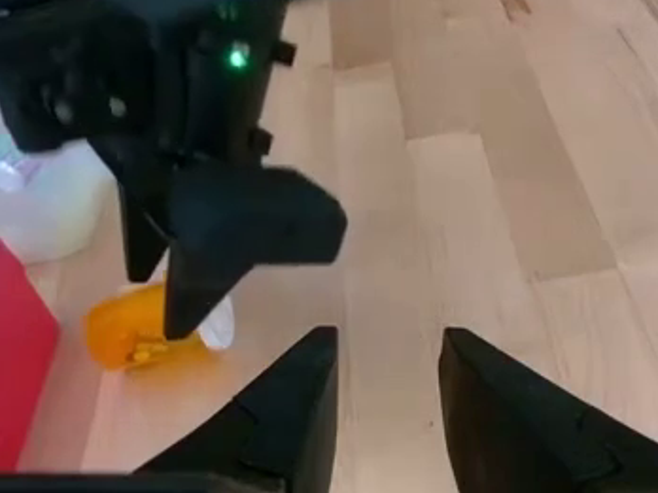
The point at (607, 323) and the point at (515, 27) differ in depth, and the closer of them is the point at (607, 323).
The point at (452, 276) lies at roughly 33.7 cm from the camera.
Of the point at (316, 299) and the point at (78, 97), the one farther from the camera is the point at (316, 299).
The point at (106, 40) lies at roughly 22.7 cm from the camera.
Relative to the camera, the point at (432, 44) sits at a depth of 49.7 cm.
The point at (607, 323) and the point at (106, 40) are 25.5 cm apart.
The segment joining the point at (452, 276) and the point at (316, 299) has a length of 7.7 cm.
Measured point to point, the point at (515, 27) and the point at (432, 44) are 6.6 cm apart.
